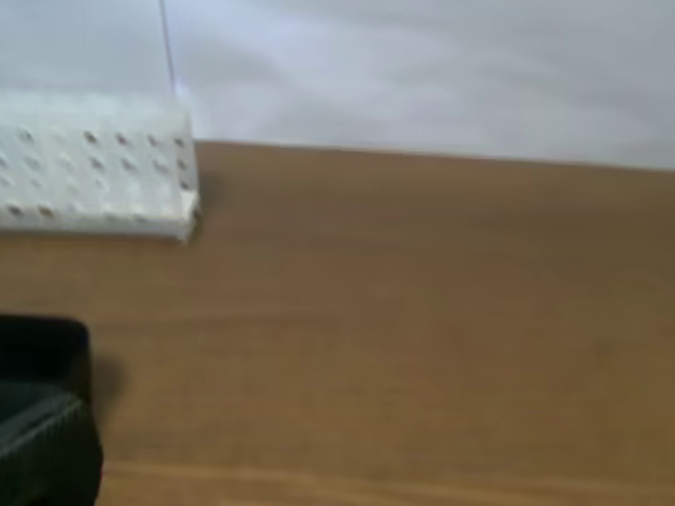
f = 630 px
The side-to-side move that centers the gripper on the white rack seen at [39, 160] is 27.3 cm to the left.
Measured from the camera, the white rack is 43.2 cm away.
